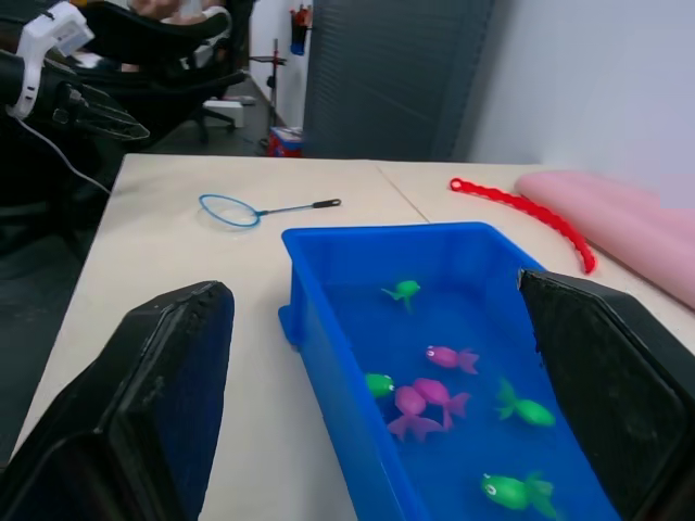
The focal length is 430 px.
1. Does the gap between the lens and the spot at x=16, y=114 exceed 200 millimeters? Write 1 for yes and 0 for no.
1
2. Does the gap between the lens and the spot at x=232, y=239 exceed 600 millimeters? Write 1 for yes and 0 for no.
0
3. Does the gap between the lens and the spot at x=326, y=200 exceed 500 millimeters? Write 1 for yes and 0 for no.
1
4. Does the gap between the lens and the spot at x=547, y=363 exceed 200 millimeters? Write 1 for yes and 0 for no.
0
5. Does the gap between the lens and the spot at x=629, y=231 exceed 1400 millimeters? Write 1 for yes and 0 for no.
0
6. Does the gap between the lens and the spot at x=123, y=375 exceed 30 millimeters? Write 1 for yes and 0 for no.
1
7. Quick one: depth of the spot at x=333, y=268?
About 353 millimeters.
